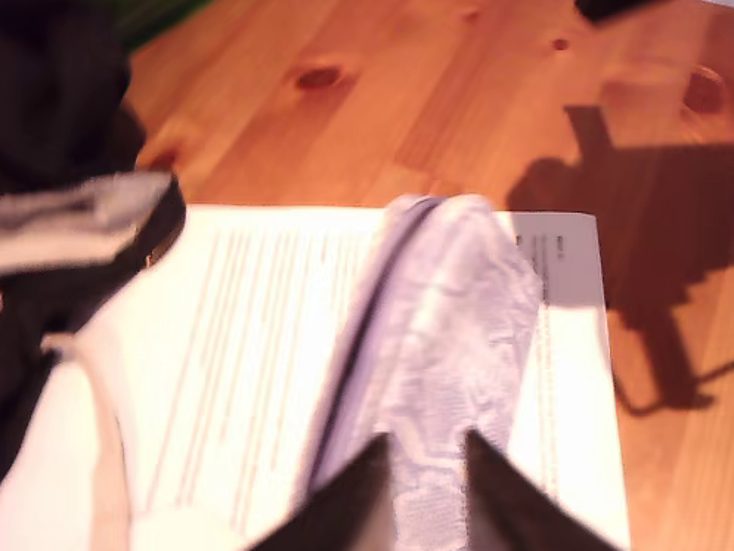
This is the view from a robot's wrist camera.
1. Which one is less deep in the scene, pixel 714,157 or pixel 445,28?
pixel 714,157
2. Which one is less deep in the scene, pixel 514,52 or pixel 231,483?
pixel 231,483
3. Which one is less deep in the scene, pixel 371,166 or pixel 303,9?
pixel 371,166
